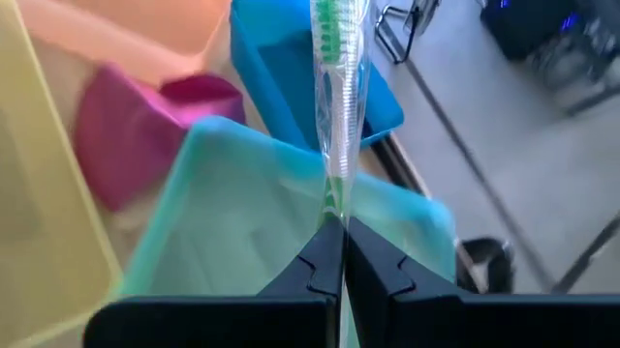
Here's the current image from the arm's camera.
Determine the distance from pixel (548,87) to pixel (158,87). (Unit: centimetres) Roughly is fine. 305 cm
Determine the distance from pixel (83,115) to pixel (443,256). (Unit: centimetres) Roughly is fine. 35 cm
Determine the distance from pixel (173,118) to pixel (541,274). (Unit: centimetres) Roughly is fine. 201 cm
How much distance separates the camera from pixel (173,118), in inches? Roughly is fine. 10 in
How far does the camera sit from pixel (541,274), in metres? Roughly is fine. 1.66 m
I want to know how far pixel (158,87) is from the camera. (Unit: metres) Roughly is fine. 0.29 m
